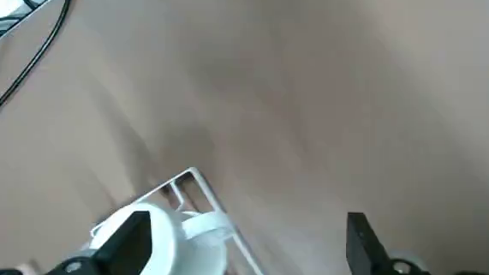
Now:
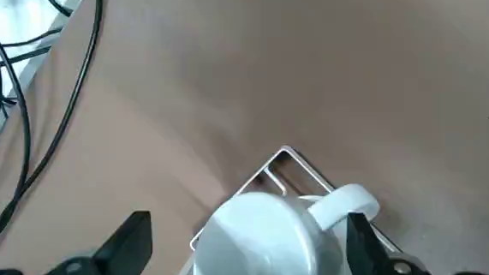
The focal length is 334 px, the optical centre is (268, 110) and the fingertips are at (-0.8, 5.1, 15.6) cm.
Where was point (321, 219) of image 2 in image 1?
[188, 231]
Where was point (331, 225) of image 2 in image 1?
[195, 236]
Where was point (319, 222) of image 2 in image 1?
[187, 232]
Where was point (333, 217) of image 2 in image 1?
[200, 231]
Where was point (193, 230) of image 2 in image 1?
[96, 220]
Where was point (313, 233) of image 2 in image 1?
[180, 240]
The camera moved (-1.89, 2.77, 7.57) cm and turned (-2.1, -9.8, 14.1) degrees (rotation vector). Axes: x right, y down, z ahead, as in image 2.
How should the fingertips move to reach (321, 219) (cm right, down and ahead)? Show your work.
Match in image 1: (188, 231)
Lens distortion: small
With the camera's turn undone = (188, 231) rotated by (2.1, 9.8, -14.1) degrees = (276, 224)
Disparity in x = 276 - 321 = -45 px
Pixels from centre = 276 - 268 = 8 px
Depth = (focal length * move right - pixels from centre * move ahead) / disparity = (334 * (-1.89) - 8 * 7.57) / (-45) = (-631.26 - 60.56) / (-45) = -691.82 / (-45) = 15.4 cm
Right of the camera = (x - centre x) * depth / focal length = (321 - 268) * 15.4 / 334 = 2.4 cm
Down from the camera = (y - centre y) * depth / focal length = (219 - 110) * 15.4 / 334 = 5.0 cm
Offset = (right, down, depth) - fingertips = (2.4, 5.0, 15.4) - (-0.8, 5.1, 15.6) = (3.2, -0.1, -0.2) cm
Would the fingertips close on that exact spot? maybe
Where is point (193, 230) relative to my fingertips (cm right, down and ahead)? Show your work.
Match in image 1: (96, 220)
Lens distortion: small
With the camera's turn undone = (96, 220) rotated by (2.1, 9.8, -14.1) degrees = (191, 229)
Disparity in x = 191 - 193 = -2 px, too small to triangulate
Estimated depth ~ 31.4 cm
Right of the camera ~ -7.2 cm
Down from the camera ~ 11.5 cm
Offset = (right, down, depth) - fingertips = (-7.2, 11.5, 31.4) - (-0.8, 5.1, 15.6) = (-6.4, 6.4, 15.8) cm
Would the fingertips close on that exact spot? no
